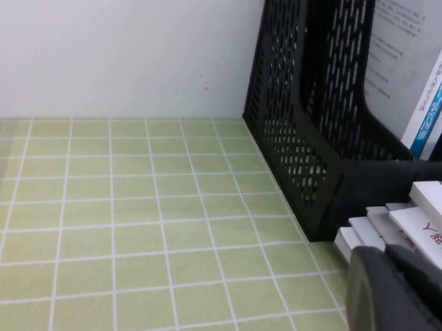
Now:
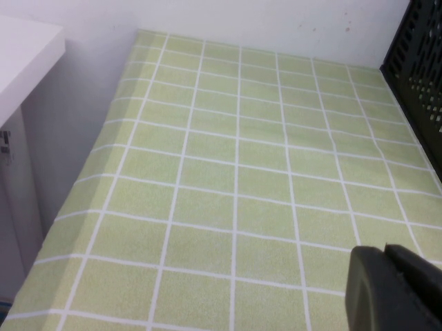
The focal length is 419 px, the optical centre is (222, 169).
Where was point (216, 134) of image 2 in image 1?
[90, 226]
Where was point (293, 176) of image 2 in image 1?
[169, 255]
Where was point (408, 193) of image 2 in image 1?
[273, 245]
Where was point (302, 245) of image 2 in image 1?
[181, 329]
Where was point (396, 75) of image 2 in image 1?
[255, 123]
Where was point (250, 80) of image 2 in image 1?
[121, 155]
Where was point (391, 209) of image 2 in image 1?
[259, 266]
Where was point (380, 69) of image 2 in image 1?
[242, 117]
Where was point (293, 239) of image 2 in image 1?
[173, 326]
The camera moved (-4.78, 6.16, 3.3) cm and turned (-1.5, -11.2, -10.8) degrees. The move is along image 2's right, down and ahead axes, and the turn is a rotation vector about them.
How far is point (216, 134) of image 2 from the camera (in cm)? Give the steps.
Same point in image 1: (90, 226)
Lens distortion: small
Corrected for the turn = (90, 226) rotated by (1.5, 11.2, 10.8) degrees = (169, 196)
Disparity in y = 196 - 134 = 62 px
Pixels from centre = 196 - 169 = 27 px
Depth = (focal length * move down - pixels from centre * move ahead) / disparity = (419 * 6.16 - 27 * 3.3) / 62 = (2581.04 - 89.1) / 62 = 2491.94 / 62 = 40.2 cm
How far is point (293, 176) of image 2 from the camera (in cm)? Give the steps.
Same point in image 1: (169, 255)
Lens distortion: small
Corrected for the turn = (169, 255) rotated by (1.5, 11.2, 10.8) degrees = (237, 239)
Disparity in y = 239 - 176 = 63 px
Pixels from centre = 239 - 169 = 70 px
Depth = (focal length * move down - pixels from centre * move ahead) / disparity = (419 * 6.16 - 70 * 3.3) / 63 = (2581.04 - 231) / 63 = 2350.04 / 63 = 37.3 cm
